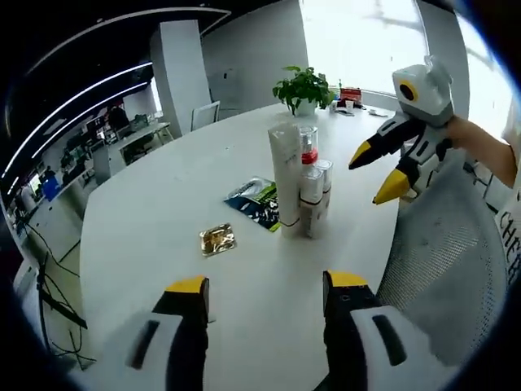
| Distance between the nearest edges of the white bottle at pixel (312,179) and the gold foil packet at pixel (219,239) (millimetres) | 115 |
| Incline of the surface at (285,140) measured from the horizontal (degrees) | 82 |
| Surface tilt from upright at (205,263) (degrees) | 90 |
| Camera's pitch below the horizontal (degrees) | 37 |
